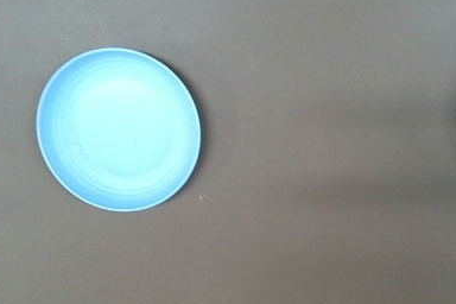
Could you tell me whether the blue plate at (x=116, y=115) would fit into a gap 100 mm wide? Return JSON.
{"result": false}

